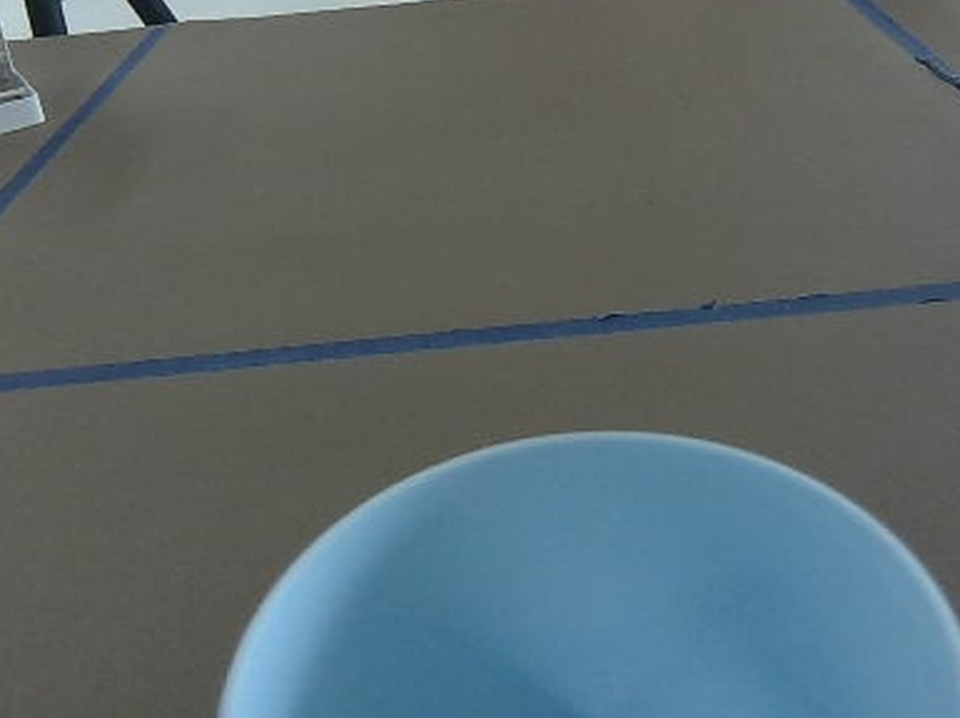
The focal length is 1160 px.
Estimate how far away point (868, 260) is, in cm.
36.3
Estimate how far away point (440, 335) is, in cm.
34.7
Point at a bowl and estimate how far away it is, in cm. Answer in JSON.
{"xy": [569, 602], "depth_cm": 16.1}
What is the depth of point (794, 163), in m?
0.436
